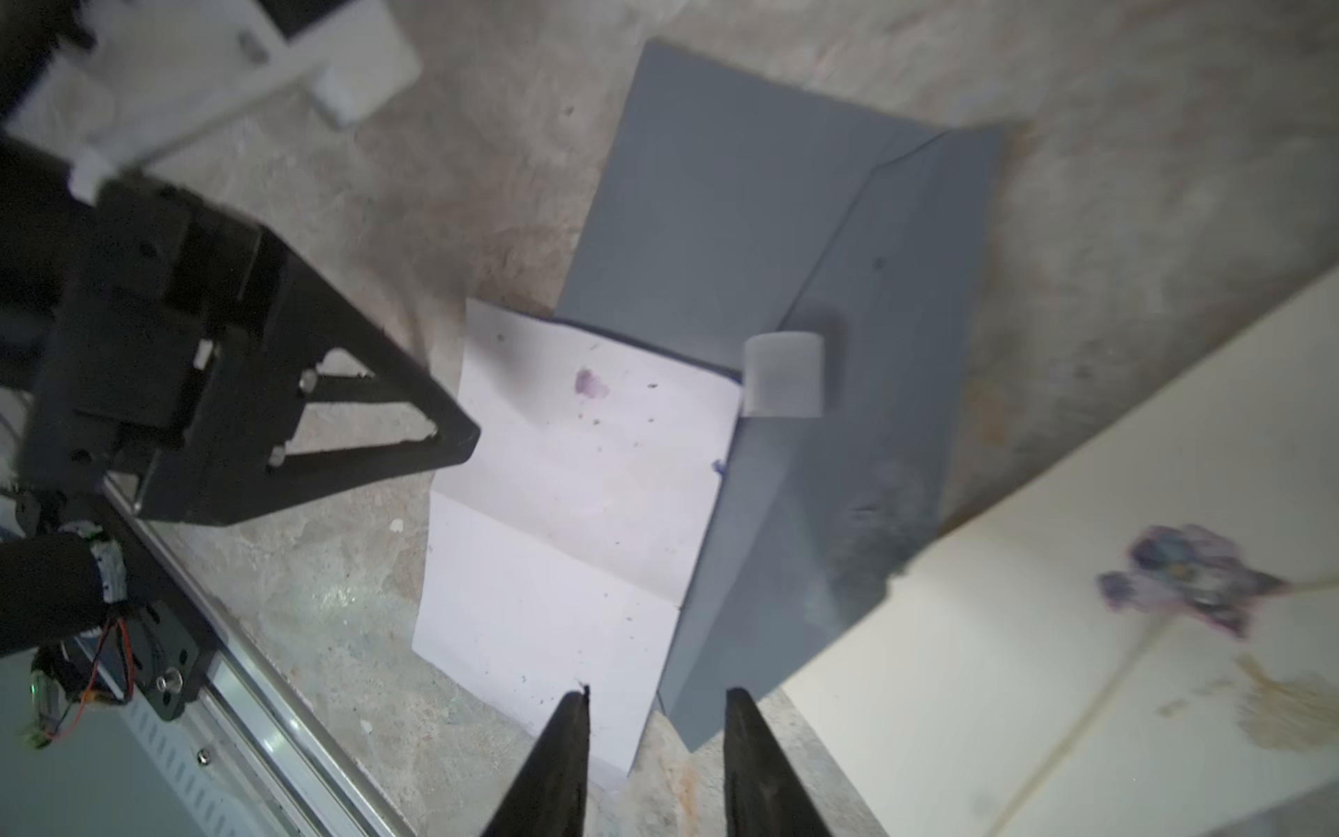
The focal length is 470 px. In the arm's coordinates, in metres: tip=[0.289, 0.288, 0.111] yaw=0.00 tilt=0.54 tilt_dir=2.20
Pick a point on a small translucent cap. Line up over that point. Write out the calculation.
Small translucent cap: pixel (783, 374)
Where the gripper would land: (721, 577)
Gap right in the image ≈ 0.023 m
Gap up in the image ≈ 0.073 m
Image right, in the arm's axes = (cos(yaw), sin(yaw)) = (cos(0.00), sin(0.00)) = (1.000, 0.000)
Image up, in the arm's axes = (-sin(yaw), cos(yaw)) = (0.000, 1.000)
Move = gap right × image right + gap up × image up = 0.023 × (1.000, 0.000) + 0.073 × (0.000, 1.000) = (0.023, 0.073) m
New position = tip + move = (0.289, 0.288) + (0.023, 0.073) = (0.312, 0.361) m
Distance to move = √(0.023² + 0.073²) = 0.077 m
Lined up before the move (within 0.02 m)? 0.077 ≥ 0.02, so no
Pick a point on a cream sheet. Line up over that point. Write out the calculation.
Cream sheet: pixel (1086, 616)
Where the gripper would land: (721, 577)
Gap right in the image ≈ 0.115 m
Gap up in the image ≈ 0.000 m
Image right, in the arm's axes = (cos(yaw), sin(yaw)) = (cos(0.00), sin(0.00)) = (1.000, 0.000)
Image up, in the arm's axes = (-sin(yaw), cos(yaw)) = (0.000, 1.000)
Move = gap right × image right + gap up × image up = 0.115 × (1.000, 0.000) + 0.000 × (0.000, 1.000) = (0.115, 0.000) m
New position = tip + move = (0.289, 0.288) + (0.115, 0.000) = (0.404, 0.288) m
Distance to move = √(0.115² + 0.000²) = 0.115 m
Lined up before the move (within 0.02 m)? 0.115 ≥ 0.02, so no
